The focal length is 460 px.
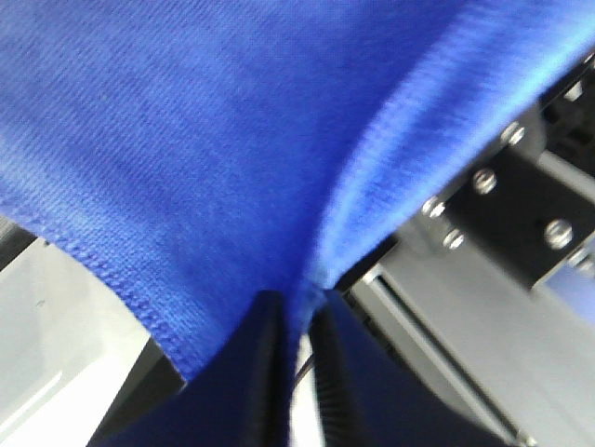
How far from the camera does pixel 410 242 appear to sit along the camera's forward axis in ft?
0.842

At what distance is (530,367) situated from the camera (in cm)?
28.1

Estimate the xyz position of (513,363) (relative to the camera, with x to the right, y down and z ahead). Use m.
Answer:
(0.136, 0.100, 0.289)

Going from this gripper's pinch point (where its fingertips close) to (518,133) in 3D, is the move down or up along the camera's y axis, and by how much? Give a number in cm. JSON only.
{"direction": "up", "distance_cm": 6.5}

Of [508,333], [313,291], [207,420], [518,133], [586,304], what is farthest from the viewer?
[508,333]

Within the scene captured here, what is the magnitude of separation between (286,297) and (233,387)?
4.3cm

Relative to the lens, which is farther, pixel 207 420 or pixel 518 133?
pixel 518 133

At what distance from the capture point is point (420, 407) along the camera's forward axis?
69 millimetres

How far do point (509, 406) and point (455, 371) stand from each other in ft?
0.136

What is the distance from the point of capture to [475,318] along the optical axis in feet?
1.022

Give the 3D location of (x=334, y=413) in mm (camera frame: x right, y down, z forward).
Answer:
(7, 38, 84)

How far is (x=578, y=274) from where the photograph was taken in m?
0.193

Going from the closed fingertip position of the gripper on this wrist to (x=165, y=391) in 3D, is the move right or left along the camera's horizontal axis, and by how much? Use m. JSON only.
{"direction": "left", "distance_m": 0.079}

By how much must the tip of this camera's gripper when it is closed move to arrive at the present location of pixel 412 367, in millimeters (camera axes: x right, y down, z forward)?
(87, 90, 223)

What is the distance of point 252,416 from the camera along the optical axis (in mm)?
66

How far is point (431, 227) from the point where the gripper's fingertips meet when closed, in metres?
0.142

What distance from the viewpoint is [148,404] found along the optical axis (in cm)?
28.1

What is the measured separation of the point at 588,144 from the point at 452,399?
205 mm

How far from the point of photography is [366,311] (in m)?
0.370

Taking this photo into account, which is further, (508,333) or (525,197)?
(508,333)

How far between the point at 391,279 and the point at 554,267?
0.166m

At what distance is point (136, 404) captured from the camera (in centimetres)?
28.3

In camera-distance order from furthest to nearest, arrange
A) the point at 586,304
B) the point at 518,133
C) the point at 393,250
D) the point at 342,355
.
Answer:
the point at 393,250
the point at 518,133
the point at 586,304
the point at 342,355

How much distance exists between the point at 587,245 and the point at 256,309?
0.162 metres

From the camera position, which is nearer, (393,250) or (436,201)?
(436,201)

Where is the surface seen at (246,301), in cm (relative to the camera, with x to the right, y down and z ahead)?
(-1.4, 2.8, 13.1)
